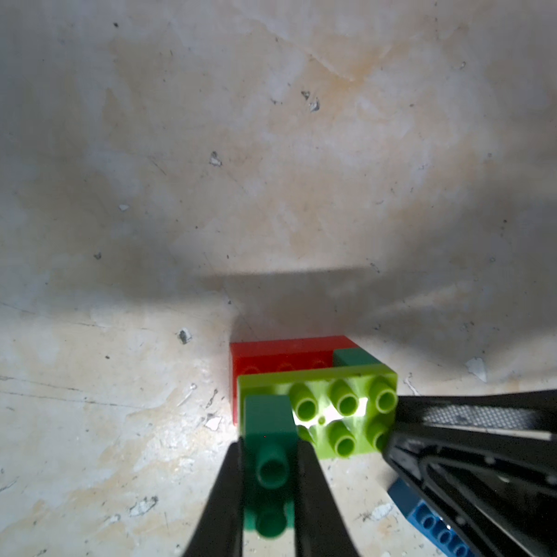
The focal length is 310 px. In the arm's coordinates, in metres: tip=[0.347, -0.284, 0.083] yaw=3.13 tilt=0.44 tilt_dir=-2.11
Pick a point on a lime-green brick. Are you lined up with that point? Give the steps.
Lime-green brick: at (340, 436)
Spot straight below the gripper: (275, 456)
Error right in the picture ≈ 0.028 m
Error up in the picture ≈ -0.007 m, ignoring height (the point only appears above the landing spot because of the viewpoint)
Picture right, in the arm's axes = (cos(yaw), sin(yaw)) = (cos(3.13), sin(3.13)) = (-1.000, 0.012)
Picture up, in the arm's axes = (-sin(yaw), cos(yaw)) = (-0.012, -1.000)
Move = error right * picture right + error up * picture up = 0.028 * (-1.000, 0.012) + (-0.007) * (-0.012, -1.000) = (-0.028, 0.007) m
Goal = tip + move = (0.347, -0.284) + (-0.028, 0.007) = (0.319, -0.277) m
Distance to move = sqrt((-0.028)^2 + 0.007^2) = 0.029 m
Lined up (within 0.02 m)? 0.029 >= 0.02, so no
